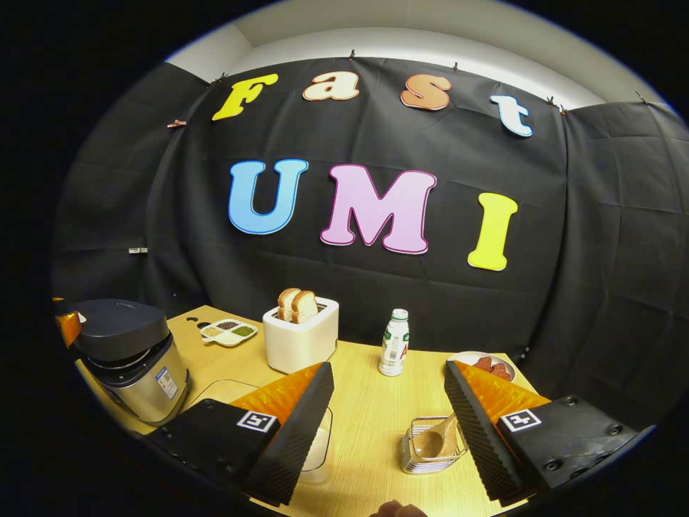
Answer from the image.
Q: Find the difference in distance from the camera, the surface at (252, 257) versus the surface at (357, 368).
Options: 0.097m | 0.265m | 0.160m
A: 0.265m
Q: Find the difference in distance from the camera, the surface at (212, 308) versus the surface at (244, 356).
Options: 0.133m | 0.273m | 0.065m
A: 0.273m
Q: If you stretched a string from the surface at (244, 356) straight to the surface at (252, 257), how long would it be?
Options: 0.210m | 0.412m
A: 0.412m
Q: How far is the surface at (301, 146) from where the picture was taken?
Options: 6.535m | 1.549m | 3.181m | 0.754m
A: 0.754m
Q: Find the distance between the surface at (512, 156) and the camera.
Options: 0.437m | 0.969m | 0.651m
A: 0.651m
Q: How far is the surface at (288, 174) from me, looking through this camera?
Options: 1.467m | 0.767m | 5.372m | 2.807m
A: 0.767m
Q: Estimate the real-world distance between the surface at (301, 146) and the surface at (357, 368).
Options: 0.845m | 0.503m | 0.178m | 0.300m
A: 0.845m
